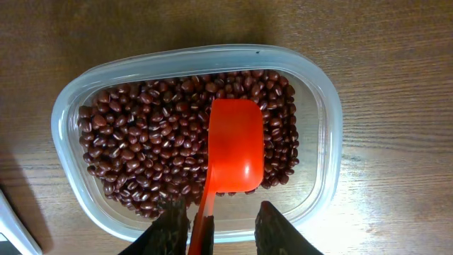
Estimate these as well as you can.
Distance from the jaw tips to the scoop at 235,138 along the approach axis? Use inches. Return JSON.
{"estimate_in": 1.5}
